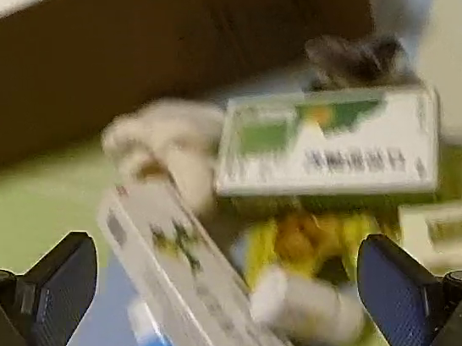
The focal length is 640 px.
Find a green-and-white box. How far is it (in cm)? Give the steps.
Position in the image: (338, 149)
Opposite edges: (219, 156), (438, 142)
Size in the image = √((438 − 219)² + (156 − 142)²) = 219 px
Actual size ≈ 11.5 cm
Distance = focal length × actual size / size in the image = 640 × 11.5 / 219 = 33.6 cm
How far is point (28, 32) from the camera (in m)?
0.36
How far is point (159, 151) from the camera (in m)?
0.34
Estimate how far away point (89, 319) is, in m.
0.34
